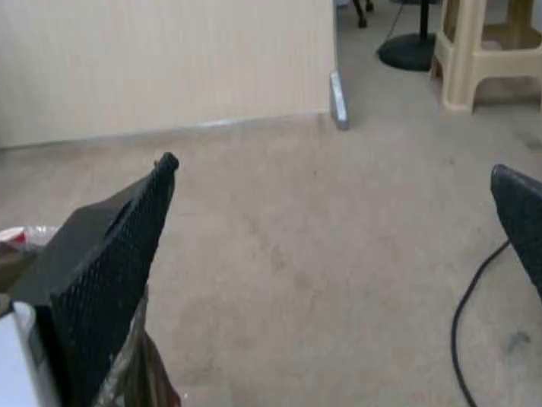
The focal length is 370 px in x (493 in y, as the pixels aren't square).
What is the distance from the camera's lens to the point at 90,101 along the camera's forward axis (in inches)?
50.58

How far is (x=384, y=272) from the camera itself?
70.3 centimetres

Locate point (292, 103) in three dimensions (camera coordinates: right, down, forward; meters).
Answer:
(0.077, -0.263, 1.287)

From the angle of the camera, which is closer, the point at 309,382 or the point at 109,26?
the point at 309,382

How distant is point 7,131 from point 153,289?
0.908m

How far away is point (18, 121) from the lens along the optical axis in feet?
4.295

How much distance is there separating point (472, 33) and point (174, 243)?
100.9 cm

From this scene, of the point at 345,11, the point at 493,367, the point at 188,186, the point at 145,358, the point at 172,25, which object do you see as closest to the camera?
the point at 145,358

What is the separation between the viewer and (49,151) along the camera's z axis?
130.4cm

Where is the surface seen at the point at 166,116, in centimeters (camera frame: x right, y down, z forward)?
(-35.4, -22.3, 130.3)

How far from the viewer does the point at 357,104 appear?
1.322 meters

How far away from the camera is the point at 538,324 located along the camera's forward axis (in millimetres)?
563

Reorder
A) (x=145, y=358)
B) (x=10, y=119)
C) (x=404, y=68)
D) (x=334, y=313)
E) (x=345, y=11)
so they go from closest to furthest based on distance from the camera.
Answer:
1. (x=145, y=358)
2. (x=334, y=313)
3. (x=10, y=119)
4. (x=404, y=68)
5. (x=345, y=11)

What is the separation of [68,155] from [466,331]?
1.224 m

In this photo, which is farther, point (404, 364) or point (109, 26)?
point (109, 26)

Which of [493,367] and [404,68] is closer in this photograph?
[493,367]

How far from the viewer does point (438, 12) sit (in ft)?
7.478

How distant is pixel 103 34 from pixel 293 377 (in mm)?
1036

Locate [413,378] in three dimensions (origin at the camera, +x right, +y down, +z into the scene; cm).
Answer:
(21.0, 19.3, 53.5)

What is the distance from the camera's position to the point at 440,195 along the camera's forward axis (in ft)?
2.823

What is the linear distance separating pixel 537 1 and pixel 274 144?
3.484ft

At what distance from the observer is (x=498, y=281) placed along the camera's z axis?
2.101 ft

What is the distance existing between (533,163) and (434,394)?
0.674 meters
